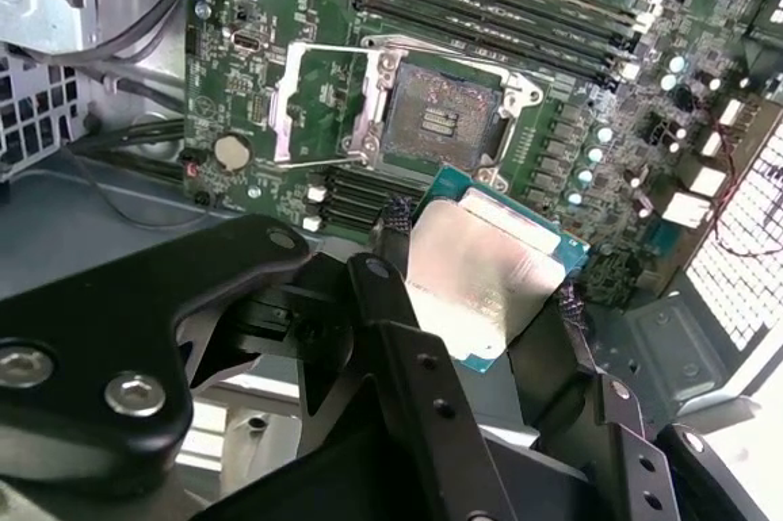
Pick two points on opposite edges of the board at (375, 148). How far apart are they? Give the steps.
Real span ≈ 29.6 cm
Opposite edges: (186, 148), (688, 148)
Span in the image = 688 - 186 = 502 px
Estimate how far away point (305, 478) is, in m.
0.07
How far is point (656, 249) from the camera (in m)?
0.35
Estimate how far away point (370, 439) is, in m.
0.08
